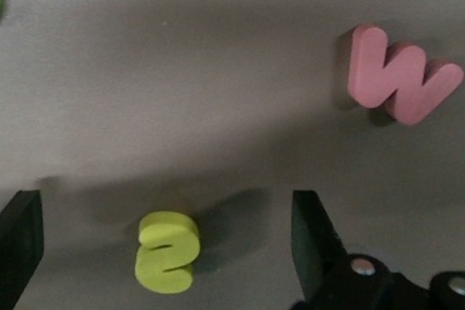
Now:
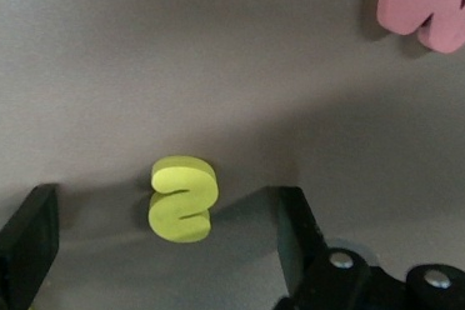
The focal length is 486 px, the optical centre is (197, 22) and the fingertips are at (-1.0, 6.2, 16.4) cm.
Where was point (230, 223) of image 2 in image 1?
[211, 274]
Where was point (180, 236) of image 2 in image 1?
[163, 287]
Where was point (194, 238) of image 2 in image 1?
[176, 289]
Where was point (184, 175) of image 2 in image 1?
[169, 232]
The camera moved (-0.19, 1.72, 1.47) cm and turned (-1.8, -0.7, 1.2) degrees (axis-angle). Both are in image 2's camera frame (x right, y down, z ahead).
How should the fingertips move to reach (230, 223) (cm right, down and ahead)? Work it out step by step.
Match in image 1: (211, 274)
Lens distortion: small
With the camera's turn undone = (211, 274) rotated by (1.8, 0.7, -1.2) degrees = (222, 255)
Disparity in y = 255 - 223 = 32 px
Pixels from centre = 255 - 22 = 233 px
Depth = (focal length × move down - pixels from centre × move ahead) / disparity = (486 × 1.72 - 233 × 1.47) / 32 = (835.92 - 342.51) / 32 = 493.41 / 32 = 15.4 cm
Right of the camera = (x - centre x) × depth / focal length = (230 - 197) × 15.4 / 486 = 1.0 cm
Down from the camera = (y - centre y) × depth / focal length = (223 - 22) × 15.4 / 486 = 6.4 cm
Offset = (right, down, depth) - fingertips = (1.0, 6.4, 15.4) - (-1.0, 6.2, 16.4) = (2.0, 0.2, -1.0) cm
If I closed now, would that point be between the fingertips? maybe
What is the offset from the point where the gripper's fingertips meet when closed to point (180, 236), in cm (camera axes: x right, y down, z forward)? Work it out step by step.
Match in image 1: (163, 287)
Lens distortion: small
With the camera's turn undone = (163, 287) rotated by (1.8, 0.7, -1.2) degrees = (175, 268)
Disparity in y = 268 - 236 = 32 px
Pixels from centre = 268 - 22 = 246 px
Depth = (focal length × move down - pixels from centre × move ahead) / disparity = (486 × 1.72 - 246 × 1.47) / 32 = (835.92 - 361.62) / 32 = 474.3 / 32 = 14.8 cm
Right of the camera = (x - centre x) × depth / focal length = (180 - 197) × 14.8 / 486 = -0.5 cm
Down from the camera = (y - centre y) × depth / focal length = (236 - 22) × 14.8 / 486 = 6.5 cm
Offset = (right, down, depth) - fingertips = (-0.5, 6.5, 14.8) - (-1.0, 6.2, 16.4) = (0.5, 0.3, -1.6) cm
If I closed now, would that point be between the fingertips? yes
